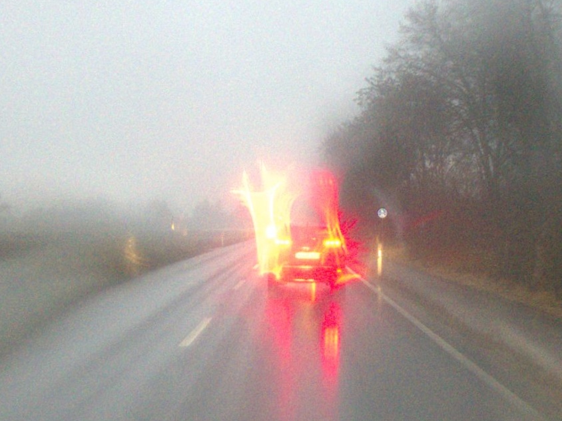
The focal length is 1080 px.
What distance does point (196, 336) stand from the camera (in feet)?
48.7

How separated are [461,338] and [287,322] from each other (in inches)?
293

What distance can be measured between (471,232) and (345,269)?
19.0 meters

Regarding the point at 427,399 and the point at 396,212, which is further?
the point at 396,212

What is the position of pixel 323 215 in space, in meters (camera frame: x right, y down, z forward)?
(0.92, 0.10, 23.16)

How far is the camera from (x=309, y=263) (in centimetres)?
2295

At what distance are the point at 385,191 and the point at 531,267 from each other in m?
47.0

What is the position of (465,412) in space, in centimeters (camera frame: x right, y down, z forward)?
(152, 159, 880)

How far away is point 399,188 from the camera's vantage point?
7617 centimetres

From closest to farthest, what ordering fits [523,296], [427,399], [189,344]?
[427,399]
[189,344]
[523,296]

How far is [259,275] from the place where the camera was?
22955 mm

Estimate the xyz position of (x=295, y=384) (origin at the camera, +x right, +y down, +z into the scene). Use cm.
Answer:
(31, 352, 2282)

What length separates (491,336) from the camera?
52.4 feet

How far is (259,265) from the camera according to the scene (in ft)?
75.4

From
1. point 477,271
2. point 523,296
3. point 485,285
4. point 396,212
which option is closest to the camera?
point 523,296

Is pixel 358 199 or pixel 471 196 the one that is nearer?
pixel 471 196

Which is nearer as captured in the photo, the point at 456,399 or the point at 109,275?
the point at 456,399

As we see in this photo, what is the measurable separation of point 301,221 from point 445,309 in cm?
362

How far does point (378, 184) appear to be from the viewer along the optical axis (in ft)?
251

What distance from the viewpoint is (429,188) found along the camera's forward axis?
42.3 metres

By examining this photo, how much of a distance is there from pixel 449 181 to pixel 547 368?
28990mm

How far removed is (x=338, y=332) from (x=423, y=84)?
71.6 feet

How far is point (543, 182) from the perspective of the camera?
153ft
